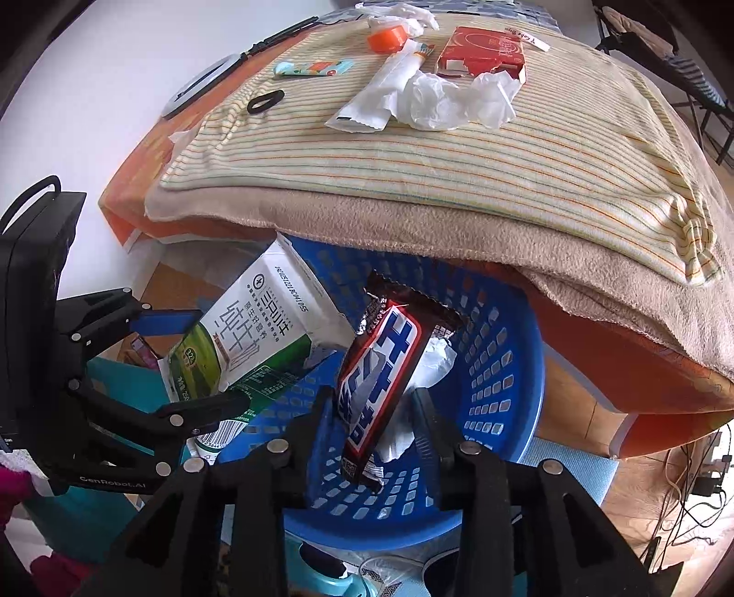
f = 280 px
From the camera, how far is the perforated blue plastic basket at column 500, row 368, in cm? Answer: Roughly 20.7 cm.
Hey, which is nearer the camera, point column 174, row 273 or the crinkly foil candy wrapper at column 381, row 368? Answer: The crinkly foil candy wrapper at column 381, row 368.
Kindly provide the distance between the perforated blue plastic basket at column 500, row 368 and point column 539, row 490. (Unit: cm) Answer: Roughly 16.0 cm.
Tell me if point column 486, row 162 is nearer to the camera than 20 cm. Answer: Yes.
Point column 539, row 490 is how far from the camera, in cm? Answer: Roughly 5.8 cm.
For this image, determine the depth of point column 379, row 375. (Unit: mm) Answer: Roughly 111 mm.
